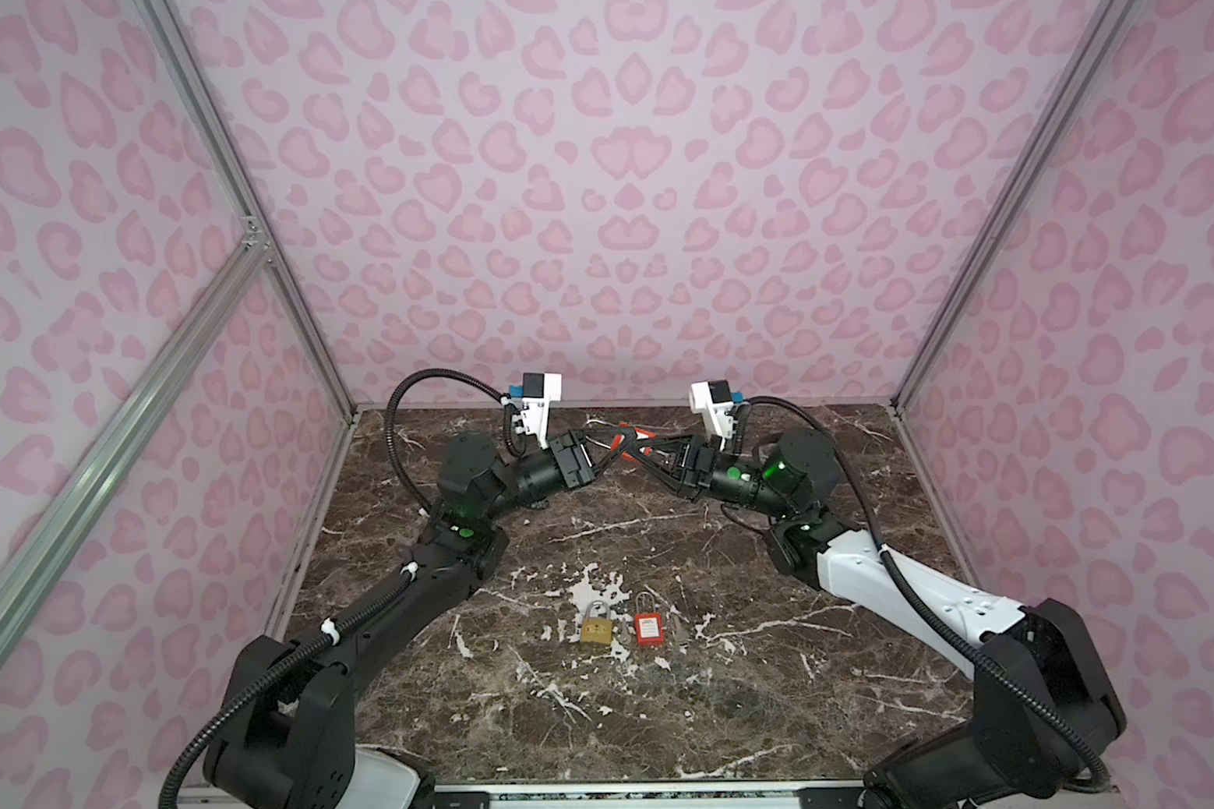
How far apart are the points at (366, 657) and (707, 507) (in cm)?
71.3
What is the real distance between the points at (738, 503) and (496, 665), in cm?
45.9
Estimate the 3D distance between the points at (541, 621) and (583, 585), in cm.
9.0
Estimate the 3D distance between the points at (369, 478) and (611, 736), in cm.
64.4
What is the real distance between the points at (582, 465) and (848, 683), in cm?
55.4
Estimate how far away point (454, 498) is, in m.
0.591
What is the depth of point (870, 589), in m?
0.564
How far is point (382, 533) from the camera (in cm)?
103.5
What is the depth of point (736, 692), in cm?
85.7
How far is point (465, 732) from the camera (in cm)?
82.3
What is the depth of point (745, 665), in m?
0.883
